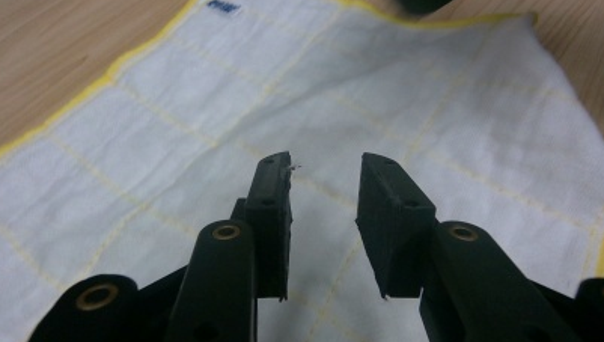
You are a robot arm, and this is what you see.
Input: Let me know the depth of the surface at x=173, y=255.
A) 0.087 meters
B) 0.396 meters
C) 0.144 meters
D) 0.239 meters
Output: C) 0.144 meters
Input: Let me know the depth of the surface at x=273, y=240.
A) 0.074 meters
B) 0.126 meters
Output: A) 0.074 meters
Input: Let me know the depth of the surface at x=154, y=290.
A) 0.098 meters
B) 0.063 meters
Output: B) 0.063 meters
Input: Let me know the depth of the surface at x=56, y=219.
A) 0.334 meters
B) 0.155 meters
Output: B) 0.155 meters
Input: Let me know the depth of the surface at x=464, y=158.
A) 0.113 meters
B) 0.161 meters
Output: B) 0.161 meters
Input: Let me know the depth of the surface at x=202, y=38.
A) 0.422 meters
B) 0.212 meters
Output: B) 0.212 meters
